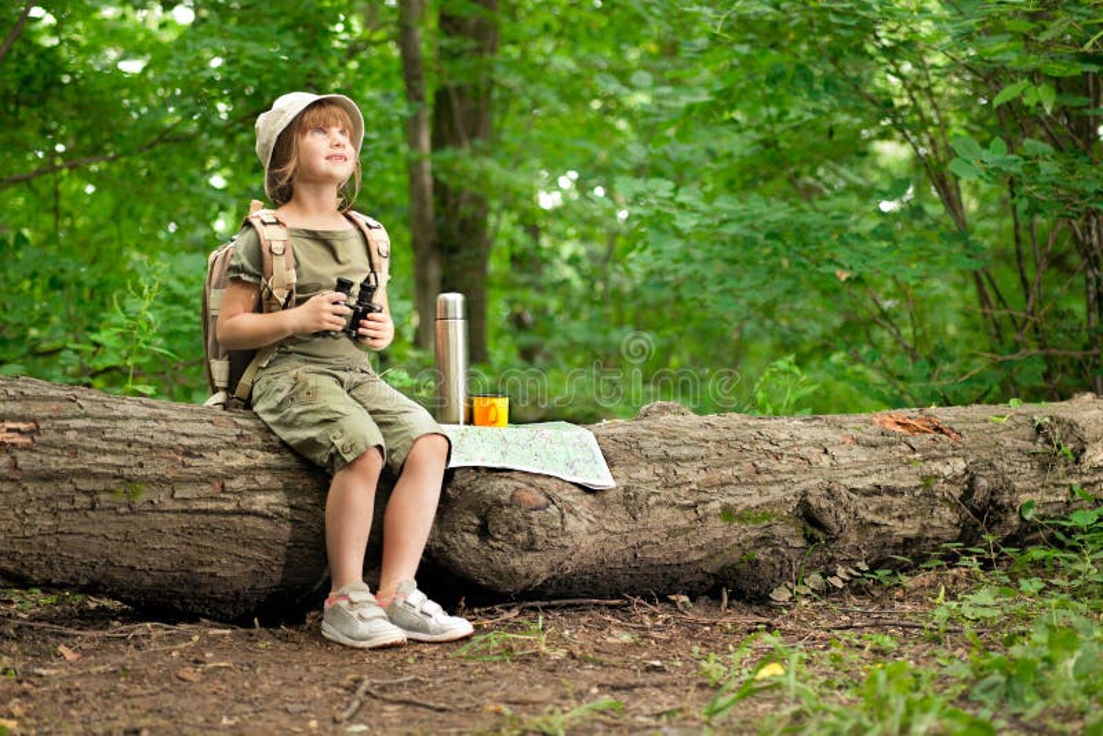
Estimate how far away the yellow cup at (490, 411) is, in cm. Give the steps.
Endpoints: (470, 411), (509, 411)
Real span ~ 14.6 cm
Span in the image = 509 - 470 = 39 px
Focal length ~ 1000 px
Depth = focal length * real span / span in the image = 1000 * 14.6 / 39 = 374.4 cm
